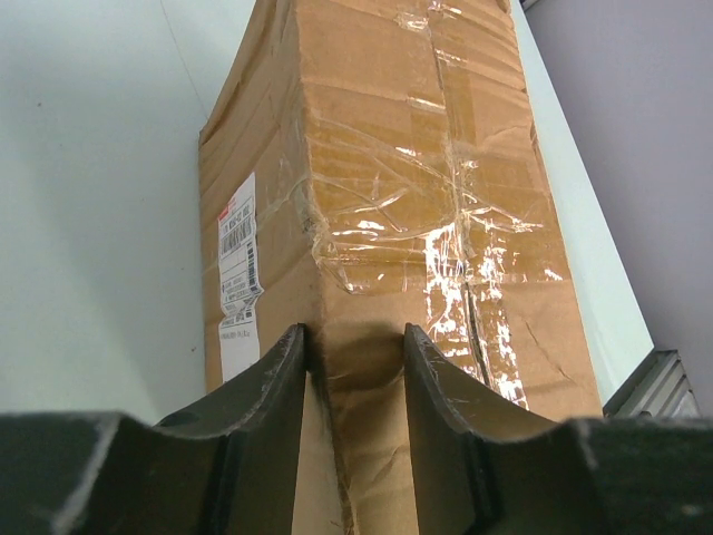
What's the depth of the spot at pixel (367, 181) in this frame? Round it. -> Looks like 16 centimetres.
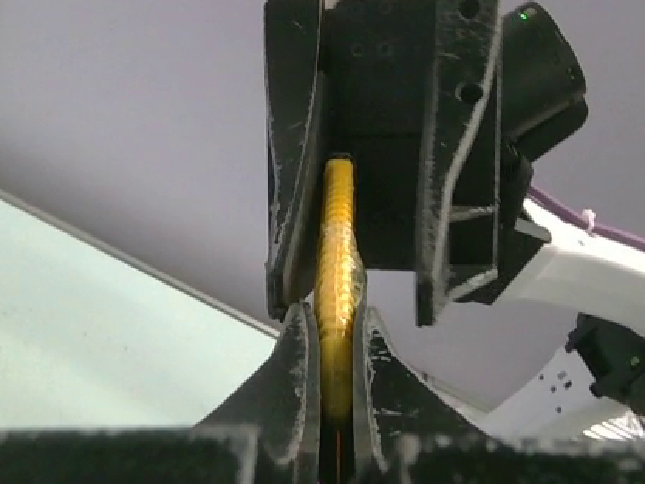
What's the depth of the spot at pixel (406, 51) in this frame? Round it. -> Looks like 23 centimetres.
